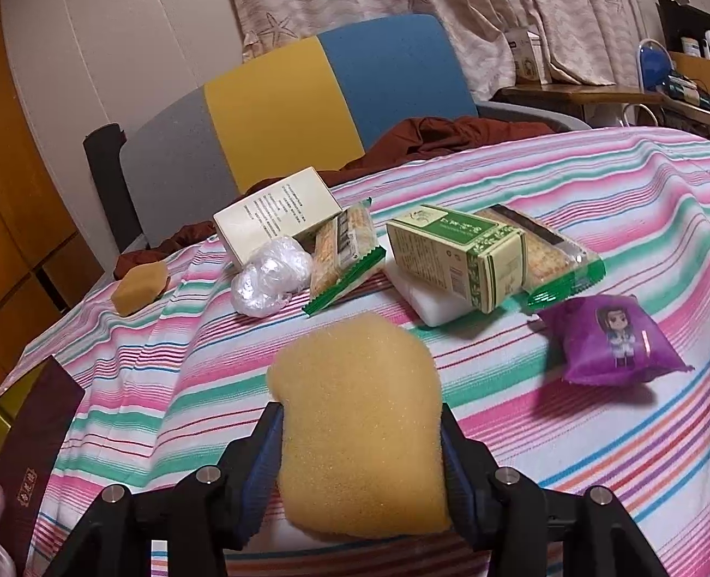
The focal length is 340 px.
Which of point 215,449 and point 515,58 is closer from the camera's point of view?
point 215,449

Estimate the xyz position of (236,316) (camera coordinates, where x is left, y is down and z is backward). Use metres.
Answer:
(0.089, 0.020, -0.241)

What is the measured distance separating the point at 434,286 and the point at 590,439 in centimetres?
10.5

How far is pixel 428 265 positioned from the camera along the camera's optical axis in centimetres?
16.4

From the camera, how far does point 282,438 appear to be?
0.098 meters

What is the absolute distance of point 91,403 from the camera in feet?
0.704

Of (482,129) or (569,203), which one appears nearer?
(569,203)

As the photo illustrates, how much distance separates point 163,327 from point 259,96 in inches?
31.96

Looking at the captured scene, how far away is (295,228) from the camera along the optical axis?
10.38 inches

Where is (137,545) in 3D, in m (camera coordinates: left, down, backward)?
(0.052, 0.058, -0.048)

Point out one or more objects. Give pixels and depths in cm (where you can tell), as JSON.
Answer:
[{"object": "striped table", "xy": [637, 213]}, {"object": "colourful chair", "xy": [277, 120], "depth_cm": 84.7}, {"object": "cream box", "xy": [277, 213], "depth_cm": 26.2}, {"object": "yellow sponge", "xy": [359, 426], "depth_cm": 8.9}, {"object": "green box", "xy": [451, 257], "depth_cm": 14.4}, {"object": "dark red lid", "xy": [37, 453]}]

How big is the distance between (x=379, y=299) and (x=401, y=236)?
48mm

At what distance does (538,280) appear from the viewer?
0.154 m

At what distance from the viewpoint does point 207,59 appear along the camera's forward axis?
0.920m

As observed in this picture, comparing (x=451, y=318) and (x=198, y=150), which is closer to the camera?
(x=451, y=318)

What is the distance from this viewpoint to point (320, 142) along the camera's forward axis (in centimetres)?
87.5

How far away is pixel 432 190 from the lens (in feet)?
1.106

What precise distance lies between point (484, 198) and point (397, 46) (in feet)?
2.665
